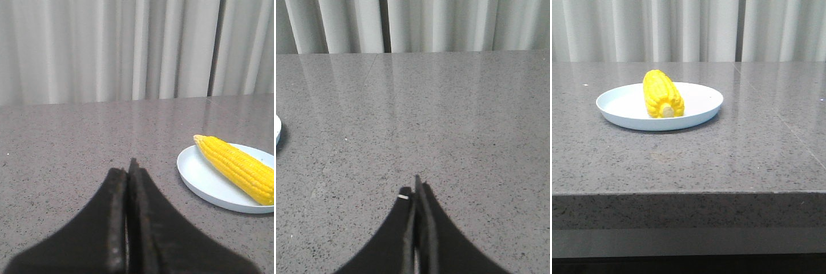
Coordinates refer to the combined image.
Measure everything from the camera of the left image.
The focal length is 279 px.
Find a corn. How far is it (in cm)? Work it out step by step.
Pixel: (240, 169)
Opposite edges: (229, 180), (248, 154)
Span in the image = sqrt((248 - 229)^2 + (180 - 154)^2) = 32 px
Actual span ≈ 5.0 cm
Distance from the camera = focal length * actual span / span in the image = 279 * 5.0 / 32 = 43.6 cm
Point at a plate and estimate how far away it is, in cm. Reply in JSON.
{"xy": [200, 177], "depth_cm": 45.0}
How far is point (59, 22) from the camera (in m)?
0.712
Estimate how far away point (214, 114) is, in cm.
72.8
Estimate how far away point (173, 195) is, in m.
0.411
